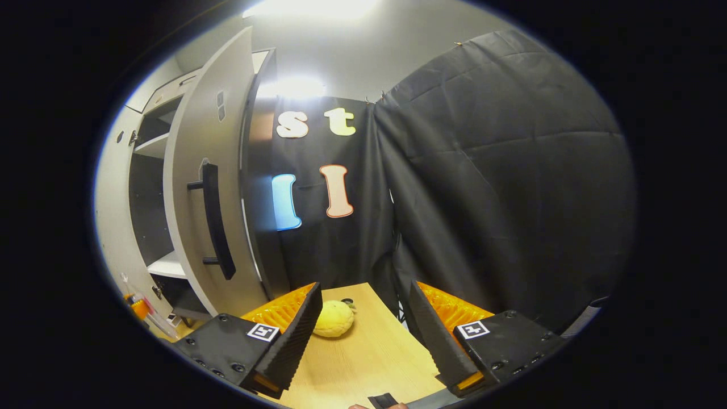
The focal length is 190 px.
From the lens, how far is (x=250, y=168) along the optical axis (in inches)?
13.46

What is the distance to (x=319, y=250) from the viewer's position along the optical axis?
0.887m

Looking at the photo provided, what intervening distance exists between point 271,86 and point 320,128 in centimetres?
55.8

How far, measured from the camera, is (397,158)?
101.0cm

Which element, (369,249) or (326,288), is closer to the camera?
(326,288)

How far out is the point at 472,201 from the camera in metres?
0.610

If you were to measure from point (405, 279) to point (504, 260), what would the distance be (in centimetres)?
59.9

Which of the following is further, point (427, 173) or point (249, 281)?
point (427, 173)

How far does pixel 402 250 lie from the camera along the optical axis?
102.8 cm

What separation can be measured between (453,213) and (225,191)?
774 mm

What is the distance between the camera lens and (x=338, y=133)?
1022 millimetres

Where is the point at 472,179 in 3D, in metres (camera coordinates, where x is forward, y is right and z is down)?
(0.597, 0.416, -0.129)

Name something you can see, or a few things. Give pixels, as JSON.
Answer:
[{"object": "table", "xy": [363, 363]}]

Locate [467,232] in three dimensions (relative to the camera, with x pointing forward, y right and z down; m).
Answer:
(0.645, 0.417, 0.106)

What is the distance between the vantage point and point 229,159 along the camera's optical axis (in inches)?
10.27

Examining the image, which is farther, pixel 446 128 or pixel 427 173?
pixel 427 173

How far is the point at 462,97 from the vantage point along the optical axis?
1.762 feet

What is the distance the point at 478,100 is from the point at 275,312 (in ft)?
2.769
